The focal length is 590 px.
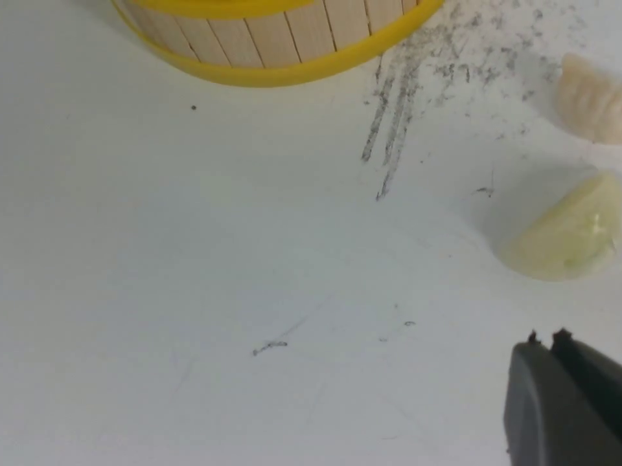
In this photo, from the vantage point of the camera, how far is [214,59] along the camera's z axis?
30.0cm

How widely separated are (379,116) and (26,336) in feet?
0.678

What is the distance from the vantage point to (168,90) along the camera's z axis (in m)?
0.329

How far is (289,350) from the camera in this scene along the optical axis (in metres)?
0.261

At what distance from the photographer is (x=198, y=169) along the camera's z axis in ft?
1.006

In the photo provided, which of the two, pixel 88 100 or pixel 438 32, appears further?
pixel 88 100

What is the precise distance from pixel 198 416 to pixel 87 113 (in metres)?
0.184

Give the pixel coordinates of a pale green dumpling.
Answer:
[569,233]

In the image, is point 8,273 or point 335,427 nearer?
point 335,427

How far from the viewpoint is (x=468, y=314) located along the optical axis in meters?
0.250

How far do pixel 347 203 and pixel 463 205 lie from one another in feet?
0.176

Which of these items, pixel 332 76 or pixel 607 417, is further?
pixel 332 76

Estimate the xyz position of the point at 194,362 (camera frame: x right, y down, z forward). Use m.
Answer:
(-0.053, 0.059, 0.269)

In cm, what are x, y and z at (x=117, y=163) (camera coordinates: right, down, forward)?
(-10.4, -3.7, 31.9)

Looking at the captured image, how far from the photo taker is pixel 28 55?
14.30 inches

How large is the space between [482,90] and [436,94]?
22 millimetres

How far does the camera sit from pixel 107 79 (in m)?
0.343

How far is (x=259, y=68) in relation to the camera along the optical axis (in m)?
0.299
